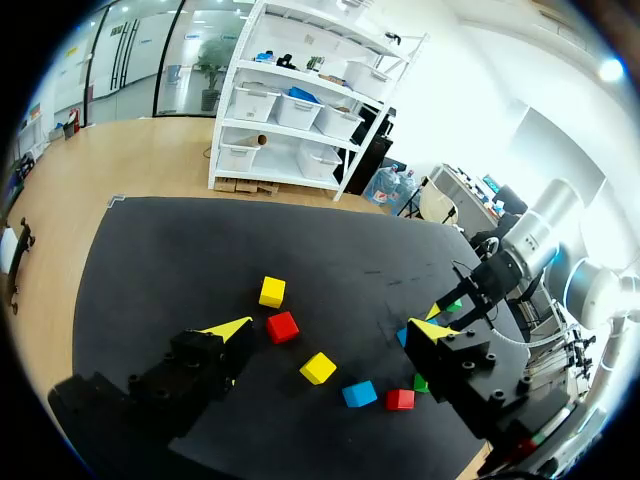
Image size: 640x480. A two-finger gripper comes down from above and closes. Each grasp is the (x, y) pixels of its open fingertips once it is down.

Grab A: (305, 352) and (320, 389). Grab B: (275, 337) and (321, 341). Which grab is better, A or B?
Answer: A

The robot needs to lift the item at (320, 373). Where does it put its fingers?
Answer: [[300, 355], [328, 383]]

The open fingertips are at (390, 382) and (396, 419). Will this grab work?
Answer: Yes

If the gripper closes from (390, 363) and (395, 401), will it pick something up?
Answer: No

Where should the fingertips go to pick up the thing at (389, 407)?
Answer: [[387, 421], [406, 384]]

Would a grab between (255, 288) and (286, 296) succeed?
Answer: Yes

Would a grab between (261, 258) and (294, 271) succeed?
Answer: No

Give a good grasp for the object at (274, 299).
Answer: [[253, 291], [287, 300]]

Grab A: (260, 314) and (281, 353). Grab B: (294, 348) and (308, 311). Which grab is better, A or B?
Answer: A

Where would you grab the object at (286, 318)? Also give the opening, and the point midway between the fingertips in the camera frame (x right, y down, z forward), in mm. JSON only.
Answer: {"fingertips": [[259, 338], [298, 322]], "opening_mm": 61, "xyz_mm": [-66, 114, 258]}

